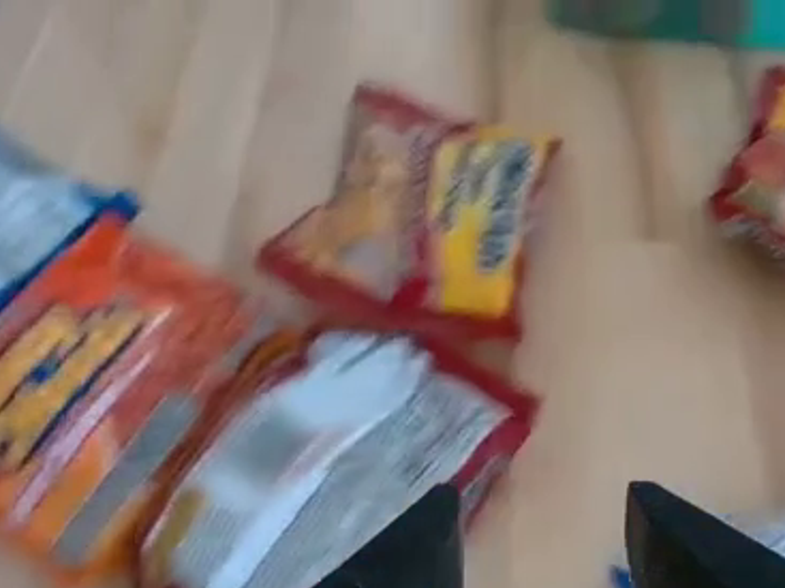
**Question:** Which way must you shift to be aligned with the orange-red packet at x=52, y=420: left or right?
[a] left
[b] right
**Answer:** a

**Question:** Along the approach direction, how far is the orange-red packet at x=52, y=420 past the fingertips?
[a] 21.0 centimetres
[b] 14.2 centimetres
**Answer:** b

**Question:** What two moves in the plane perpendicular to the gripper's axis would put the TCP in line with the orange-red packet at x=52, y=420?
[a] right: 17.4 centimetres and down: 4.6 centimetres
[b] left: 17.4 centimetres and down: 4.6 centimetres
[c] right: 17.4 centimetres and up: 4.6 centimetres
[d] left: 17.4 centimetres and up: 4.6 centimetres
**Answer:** b

